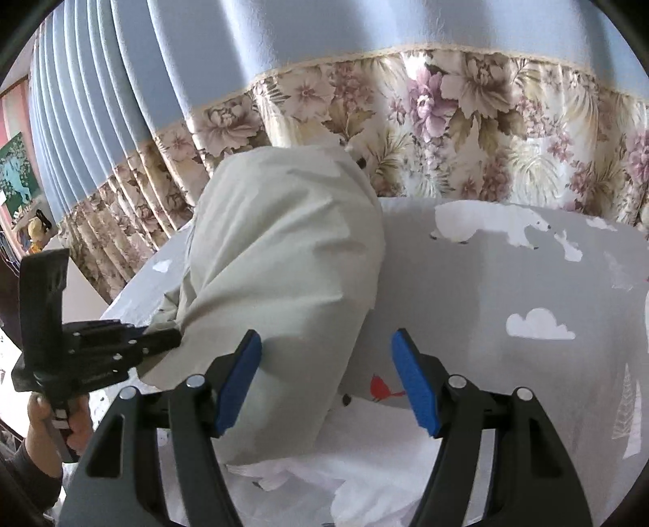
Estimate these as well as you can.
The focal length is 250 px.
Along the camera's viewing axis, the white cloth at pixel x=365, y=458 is 5.4 inches out.
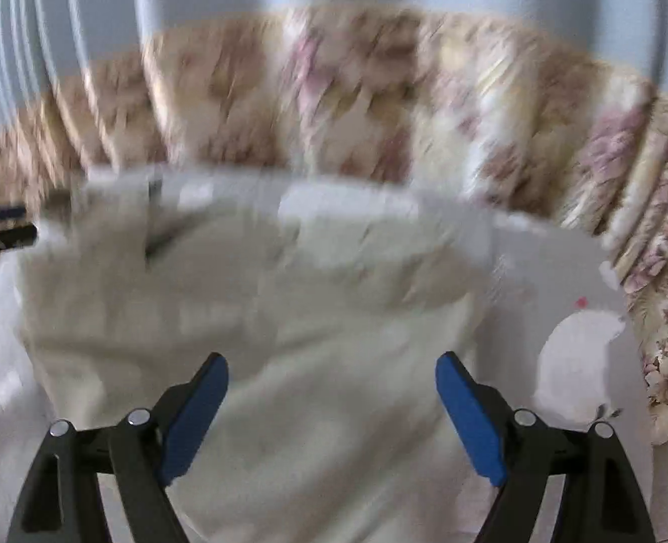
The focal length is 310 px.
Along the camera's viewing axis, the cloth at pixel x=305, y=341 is 9.4 inches out.
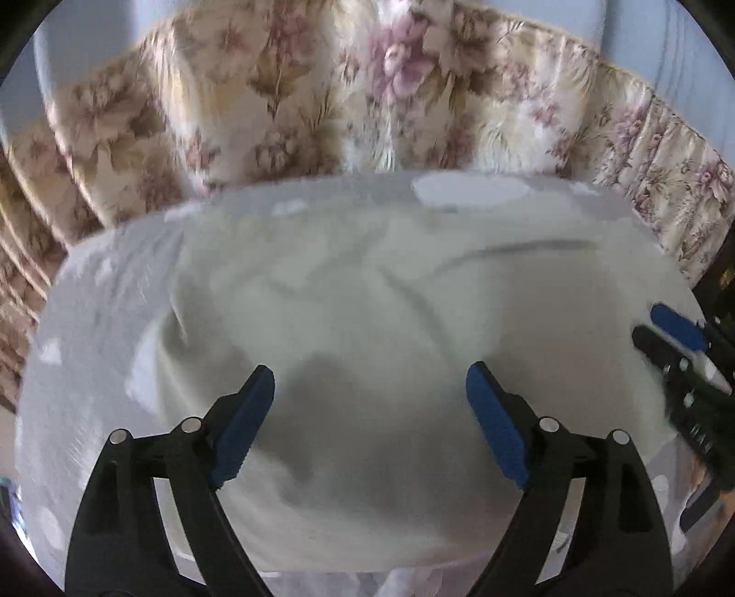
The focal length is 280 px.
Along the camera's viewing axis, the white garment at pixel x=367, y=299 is 6.4 inches out.
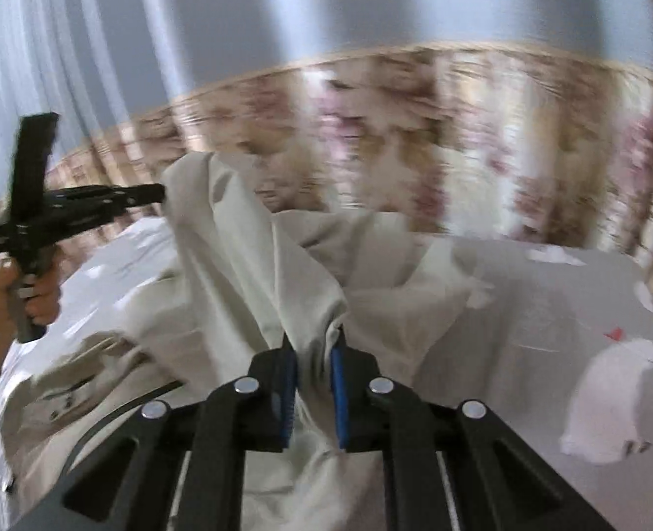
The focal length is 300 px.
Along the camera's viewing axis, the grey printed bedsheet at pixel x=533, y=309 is 10.2 inches out.
